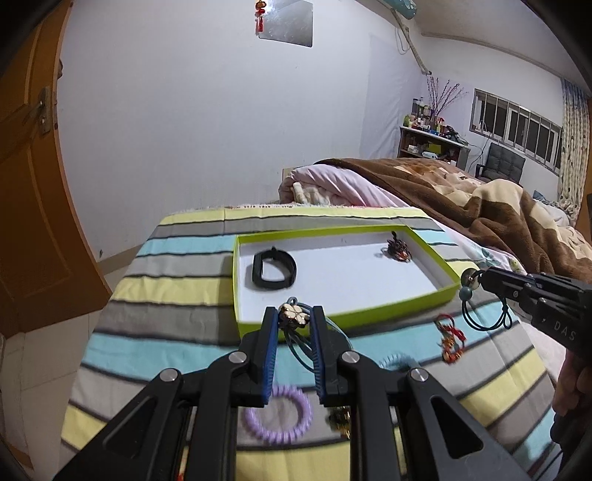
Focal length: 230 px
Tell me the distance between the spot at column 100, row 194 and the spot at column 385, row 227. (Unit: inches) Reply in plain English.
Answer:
approx 48.7 in
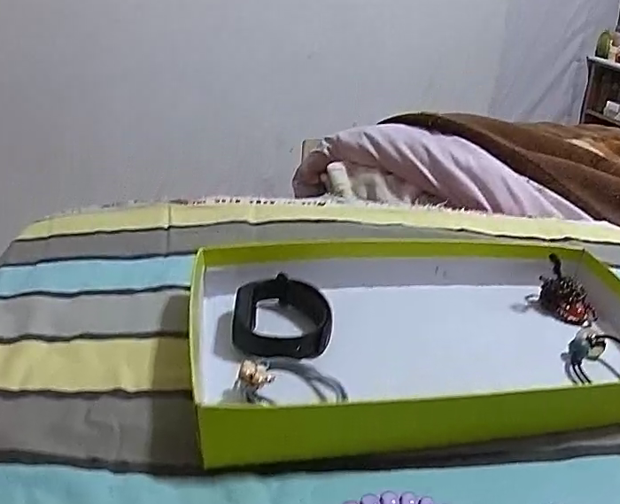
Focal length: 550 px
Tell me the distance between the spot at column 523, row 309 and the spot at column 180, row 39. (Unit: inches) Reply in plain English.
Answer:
approx 43.9 in
